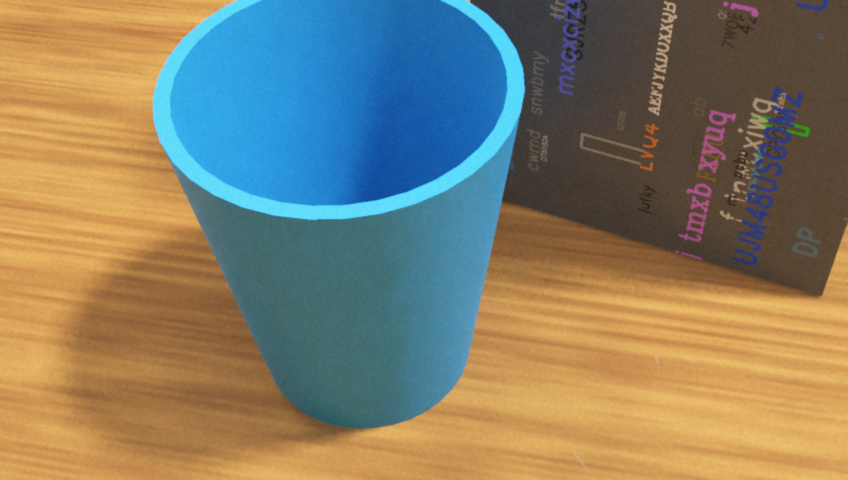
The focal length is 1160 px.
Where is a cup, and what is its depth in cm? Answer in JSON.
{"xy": [348, 136], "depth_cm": 25.1}
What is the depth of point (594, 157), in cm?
26.8
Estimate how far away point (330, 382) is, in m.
0.233
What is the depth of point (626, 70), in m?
0.246
